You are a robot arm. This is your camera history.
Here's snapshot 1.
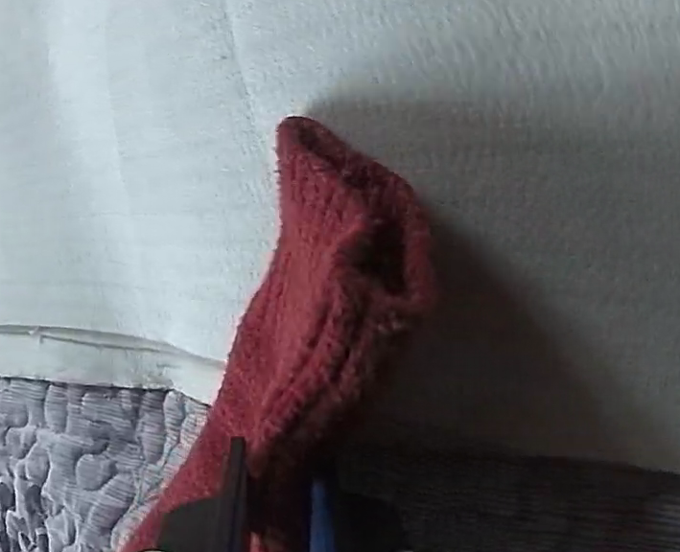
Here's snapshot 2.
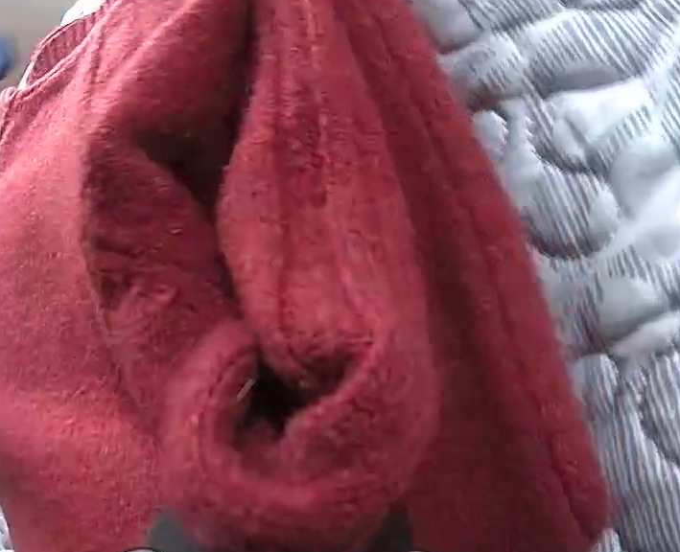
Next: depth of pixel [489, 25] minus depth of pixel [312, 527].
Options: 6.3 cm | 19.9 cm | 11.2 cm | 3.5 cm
6.3 cm
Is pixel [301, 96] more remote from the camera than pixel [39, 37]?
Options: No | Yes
No
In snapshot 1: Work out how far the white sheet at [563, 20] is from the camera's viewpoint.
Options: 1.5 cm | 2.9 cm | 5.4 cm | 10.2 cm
10.2 cm
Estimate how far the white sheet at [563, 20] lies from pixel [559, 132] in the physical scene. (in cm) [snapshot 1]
2.3 cm
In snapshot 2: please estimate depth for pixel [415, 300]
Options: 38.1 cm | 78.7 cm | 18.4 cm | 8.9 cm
8.9 cm
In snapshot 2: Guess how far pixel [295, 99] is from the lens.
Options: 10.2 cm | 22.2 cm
10.2 cm
